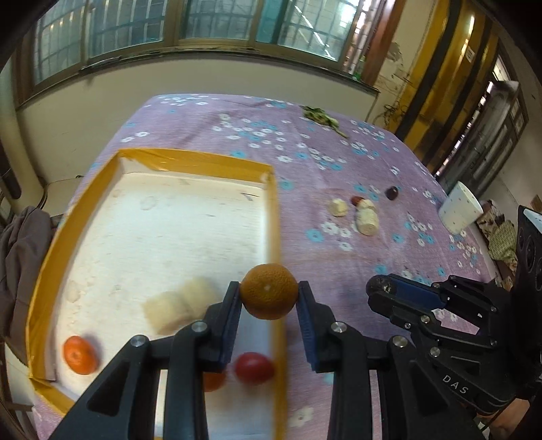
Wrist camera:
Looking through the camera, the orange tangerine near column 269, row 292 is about 4.1 inches away.
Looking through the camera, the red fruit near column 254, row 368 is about 5.3 inches away.
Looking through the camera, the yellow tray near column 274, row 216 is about 8.7 inches away.
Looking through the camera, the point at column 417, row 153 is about 44.3 inches away.
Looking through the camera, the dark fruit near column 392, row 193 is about 13.7 inches away.
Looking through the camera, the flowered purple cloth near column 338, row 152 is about 16.7 inches away.
